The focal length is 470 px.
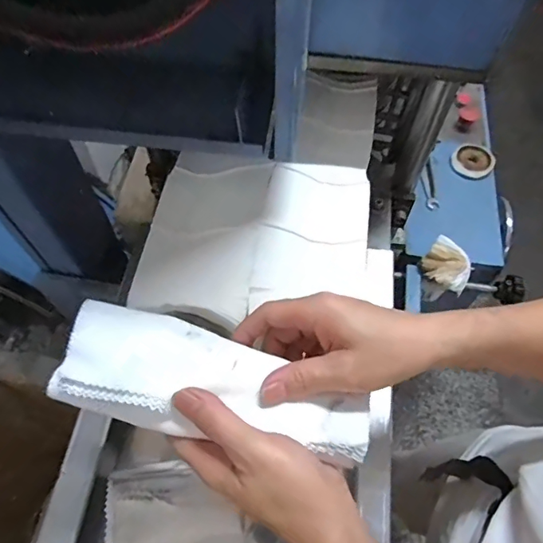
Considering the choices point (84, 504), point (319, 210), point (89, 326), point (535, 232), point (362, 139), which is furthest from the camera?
point (535, 232)

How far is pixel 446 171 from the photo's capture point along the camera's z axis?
0.88m

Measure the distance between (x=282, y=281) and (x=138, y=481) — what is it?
234 millimetres

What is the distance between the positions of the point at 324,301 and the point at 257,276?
154 millimetres

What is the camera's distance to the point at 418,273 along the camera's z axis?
2.533 feet

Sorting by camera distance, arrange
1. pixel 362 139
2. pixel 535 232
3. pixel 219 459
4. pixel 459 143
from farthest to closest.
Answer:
pixel 535 232
pixel 459 143
pixel 362 139
pixel 219 459

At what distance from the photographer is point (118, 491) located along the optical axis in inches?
16.93

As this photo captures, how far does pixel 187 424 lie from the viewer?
12.01 inches

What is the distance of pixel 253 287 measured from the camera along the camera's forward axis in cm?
45.9

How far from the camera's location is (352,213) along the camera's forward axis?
502 millimetres

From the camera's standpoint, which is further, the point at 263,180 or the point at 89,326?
the point at 263,180

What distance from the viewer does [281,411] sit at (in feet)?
1.05

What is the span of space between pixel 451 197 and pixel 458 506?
545 mm

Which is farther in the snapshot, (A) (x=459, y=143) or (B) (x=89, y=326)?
(A) (x=459, y=143)

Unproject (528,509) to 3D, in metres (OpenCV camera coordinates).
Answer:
(0.209, 0.194, 0.380)

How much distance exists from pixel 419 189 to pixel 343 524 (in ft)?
2.22

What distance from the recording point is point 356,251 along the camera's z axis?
1.591 feet

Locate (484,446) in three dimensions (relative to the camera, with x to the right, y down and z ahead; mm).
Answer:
(269, 221, 591)

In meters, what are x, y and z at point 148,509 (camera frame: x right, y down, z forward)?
(-0.112, 0.218, 0.427)

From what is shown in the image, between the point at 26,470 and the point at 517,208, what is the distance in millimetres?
1813

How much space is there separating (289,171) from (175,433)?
12.64 inches

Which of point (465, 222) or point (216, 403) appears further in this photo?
point (465, 222)

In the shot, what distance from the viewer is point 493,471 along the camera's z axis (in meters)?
0.47
